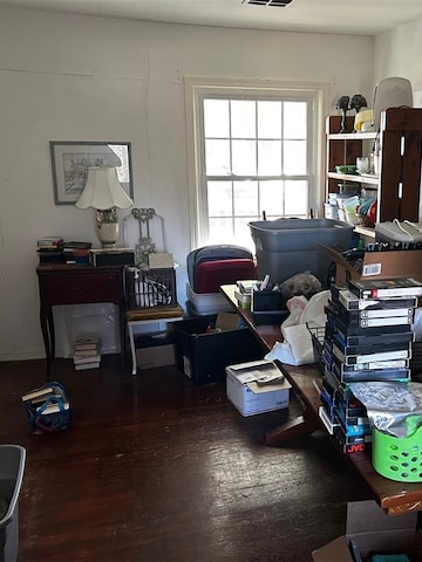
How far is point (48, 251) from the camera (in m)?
3.676
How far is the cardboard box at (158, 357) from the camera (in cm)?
375.9
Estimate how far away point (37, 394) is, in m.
2.930
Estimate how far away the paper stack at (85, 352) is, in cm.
376.6
